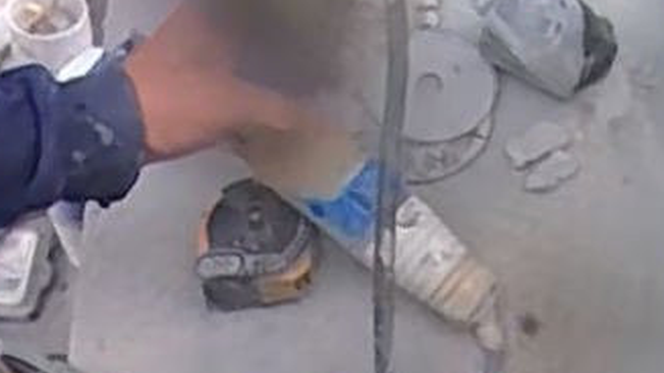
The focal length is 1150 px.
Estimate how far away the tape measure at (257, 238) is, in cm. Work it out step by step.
Endpoints: (250, 179), (250, 310)
Real span ≈ 7.7 cm
Span in pixels = 310 − 179 = 131 px
Depth = focal length × real span / span in pixels = 1150 × 7.7 / 131 = 67.6 cm
